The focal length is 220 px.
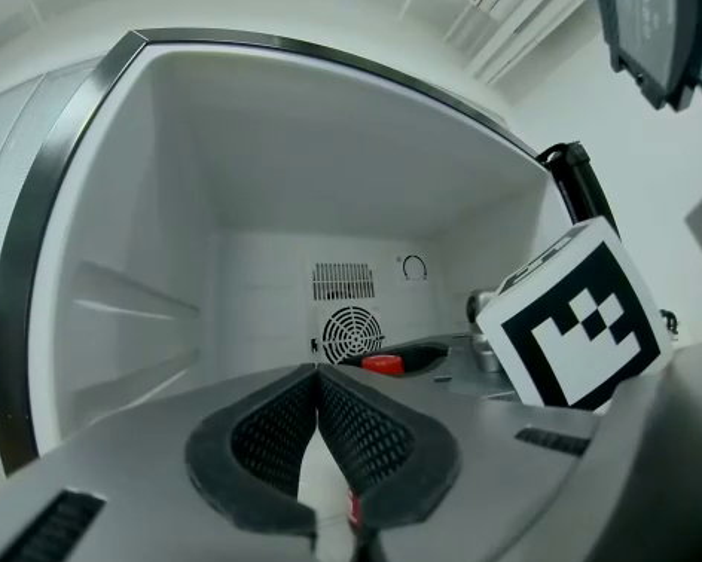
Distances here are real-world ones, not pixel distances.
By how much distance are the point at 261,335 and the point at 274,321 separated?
22 mm

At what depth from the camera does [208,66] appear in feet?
0.213

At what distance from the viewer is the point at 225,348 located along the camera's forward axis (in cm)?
22.4

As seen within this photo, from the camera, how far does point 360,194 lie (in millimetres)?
211

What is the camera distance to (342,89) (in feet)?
0.327

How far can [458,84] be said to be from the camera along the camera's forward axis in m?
1.201

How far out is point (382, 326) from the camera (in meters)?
0.312

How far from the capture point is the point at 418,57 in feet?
3.582

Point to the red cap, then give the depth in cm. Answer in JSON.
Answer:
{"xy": [385, 365], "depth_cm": 16.5}

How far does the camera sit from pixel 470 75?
1283 millimetres

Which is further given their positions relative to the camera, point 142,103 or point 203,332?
point 203,332

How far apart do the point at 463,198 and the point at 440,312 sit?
184mm

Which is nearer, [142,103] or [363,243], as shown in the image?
[142,103]

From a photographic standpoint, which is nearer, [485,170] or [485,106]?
[485,170]

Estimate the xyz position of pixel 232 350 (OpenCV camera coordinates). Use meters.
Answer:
(-0.130, 0.082, 0.228)

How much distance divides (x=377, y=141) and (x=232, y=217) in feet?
0.544

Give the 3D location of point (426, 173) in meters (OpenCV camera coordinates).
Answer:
(0.073, -0.099, 0.193)

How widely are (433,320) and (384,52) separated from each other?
159.1cm
